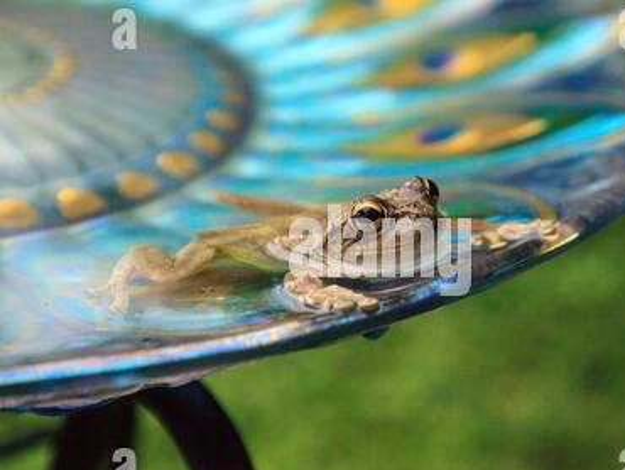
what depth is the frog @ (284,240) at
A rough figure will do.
The distance from the camera to the frog @ (284,240) comes out to 0.37 meters.
